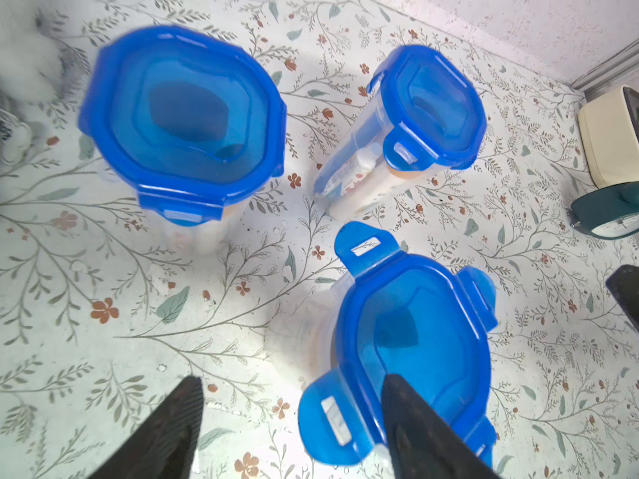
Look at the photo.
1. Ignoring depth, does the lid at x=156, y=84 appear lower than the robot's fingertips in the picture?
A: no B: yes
A: no
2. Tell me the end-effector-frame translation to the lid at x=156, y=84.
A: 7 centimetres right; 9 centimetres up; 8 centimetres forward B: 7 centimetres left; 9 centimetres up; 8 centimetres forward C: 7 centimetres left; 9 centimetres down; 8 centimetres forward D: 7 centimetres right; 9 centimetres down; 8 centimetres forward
B: 7 centimetres left; 9 centimetres up; 8 centimetres forward
